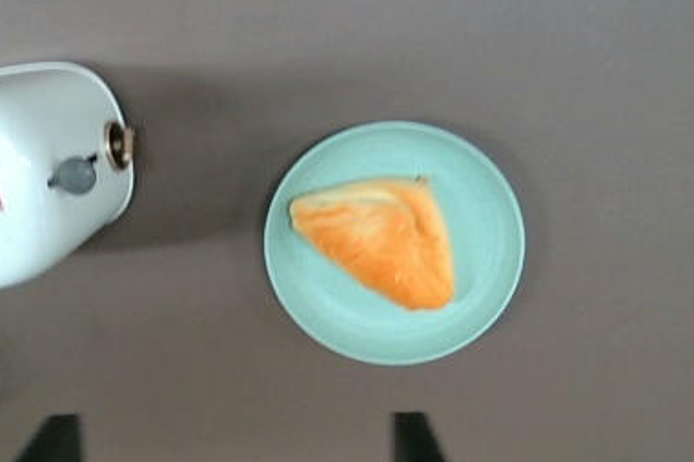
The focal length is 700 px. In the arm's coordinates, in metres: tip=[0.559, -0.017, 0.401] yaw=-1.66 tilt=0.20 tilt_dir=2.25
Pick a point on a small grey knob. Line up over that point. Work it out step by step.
Small grey knob: at (73, 177)
Spot straight below the gripper: (351, 109)
Offset right in the picture ~ -0.160 m
Offset up in the picture ~ -0.016 m
Picture right, in the arm's axes = (cos(yaw), sin(yaw)) = (cos(-1.66), sin(-1.66)) = (-0.089, -0.996)
Picture up, in the arm's axes = (-sin(yaw), cos(yaw)) = (0.996, -0.089)
Move = offset right * picture right + offset up * picture up = -0.160 * (-0.089, -0.996) + (-0.016) * (0.996, -0.089) = (-0.002, 0.161) m
Goal = tip + move = (0.559, -0.017) + (-0.002, 0.161) = (0.557, 0.144) m
Distance to move = sqrt((-0.002)**2 + 0.161**2) = 0.161 m
Lined up already (within 0.02 m)? 0.161 >= 0.02, so no
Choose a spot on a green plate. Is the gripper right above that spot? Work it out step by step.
Green plate: at (345, 315)
Spot straight below the gripper: (351, 109)
Offset right in the picture ~ -0.004 m
Offset up in the picture ~ -0.170 m
Picture right, in the arm's axes = (cos(yaw), sin(yaw)) = (cos(-1.66), sin(-1.66)) = (-0.089, -0.996)
Picture up, in the arm's axes = (-sin(yaw), cos(yaw)) = (0.996, -0.089)
Move = offset right * picture right + offset up * picture up = -0.004 * (-0.089, -0.996) + (-0.170) * (0.996, -0.089) = (-0.169, 0.019) m
Goal = tip + move = (0.559, -0.017) + (-0.169, 0.019) = (0.390, 0.002) m
Distance to move = sqrt((-0.169)**2 + 0.019**2) = 0.170 m
Lined up (within 0.02 m)? 0.170 >= 0.02, so no
